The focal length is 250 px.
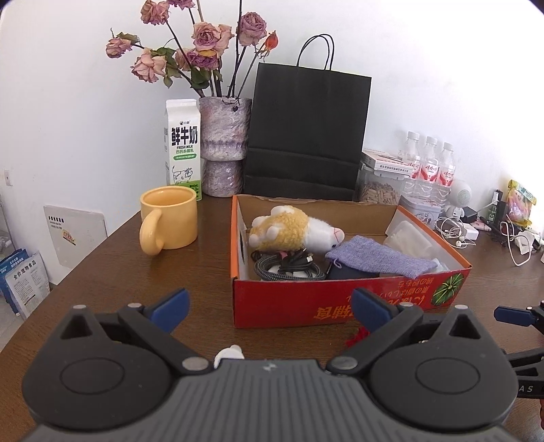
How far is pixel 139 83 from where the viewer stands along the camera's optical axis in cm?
59.3

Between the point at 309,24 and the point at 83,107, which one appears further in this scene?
the point at 83,107

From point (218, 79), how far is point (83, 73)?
1.962ft

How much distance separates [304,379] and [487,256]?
0.663m

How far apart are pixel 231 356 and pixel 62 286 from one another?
0.881 ft

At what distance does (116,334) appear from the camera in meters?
0.079

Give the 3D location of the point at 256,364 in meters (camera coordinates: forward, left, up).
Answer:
(0.059, 0.004, -0.035)

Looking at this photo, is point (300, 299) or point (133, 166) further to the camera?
point (133, 166)

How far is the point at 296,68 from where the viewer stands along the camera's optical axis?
0.474m

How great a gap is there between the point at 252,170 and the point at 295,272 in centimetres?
32.4

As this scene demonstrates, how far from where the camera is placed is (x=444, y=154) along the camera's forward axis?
0.571 metres

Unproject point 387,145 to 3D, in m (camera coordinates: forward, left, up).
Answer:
(0.609, -0.317, 0.222)

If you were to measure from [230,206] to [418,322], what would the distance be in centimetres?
51.4

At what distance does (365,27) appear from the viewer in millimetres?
475

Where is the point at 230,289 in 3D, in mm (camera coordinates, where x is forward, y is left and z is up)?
(319, 52, -81)

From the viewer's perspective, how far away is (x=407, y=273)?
24.9cm

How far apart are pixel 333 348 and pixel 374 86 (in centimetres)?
61.4

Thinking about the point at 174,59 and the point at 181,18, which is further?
the point at 181,18

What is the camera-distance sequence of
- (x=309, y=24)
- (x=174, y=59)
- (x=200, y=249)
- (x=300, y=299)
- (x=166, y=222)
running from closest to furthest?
(x=300, y=299) → (x=166, y=222) → (x=200, y=249) → (x=174, y=59) → (x=309, y=24)

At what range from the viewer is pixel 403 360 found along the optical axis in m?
0.055

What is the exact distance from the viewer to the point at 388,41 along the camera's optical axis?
48.3 cm

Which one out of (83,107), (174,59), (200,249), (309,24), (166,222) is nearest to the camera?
(166,222)

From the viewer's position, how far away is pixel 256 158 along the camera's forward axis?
0.559 m
